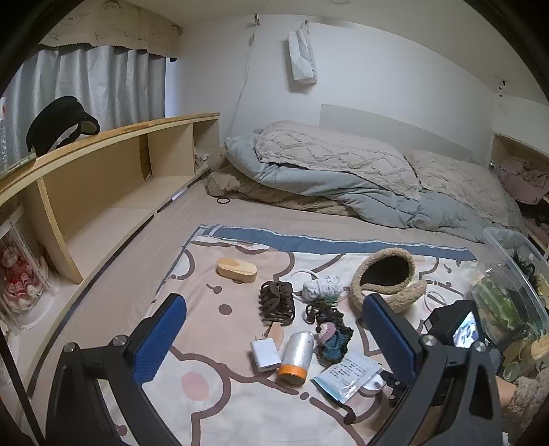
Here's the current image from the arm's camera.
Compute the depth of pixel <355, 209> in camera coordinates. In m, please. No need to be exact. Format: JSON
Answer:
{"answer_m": 0.72}
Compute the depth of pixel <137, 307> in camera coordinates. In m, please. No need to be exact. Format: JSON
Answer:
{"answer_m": 0.32}
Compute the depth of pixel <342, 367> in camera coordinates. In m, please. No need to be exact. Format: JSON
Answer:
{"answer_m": 0.27}
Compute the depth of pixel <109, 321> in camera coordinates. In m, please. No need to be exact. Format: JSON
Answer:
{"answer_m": 0.28}
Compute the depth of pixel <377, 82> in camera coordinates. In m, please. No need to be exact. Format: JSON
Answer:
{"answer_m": 0.82}
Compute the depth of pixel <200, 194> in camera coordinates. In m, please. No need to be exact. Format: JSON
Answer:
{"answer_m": 0.77}
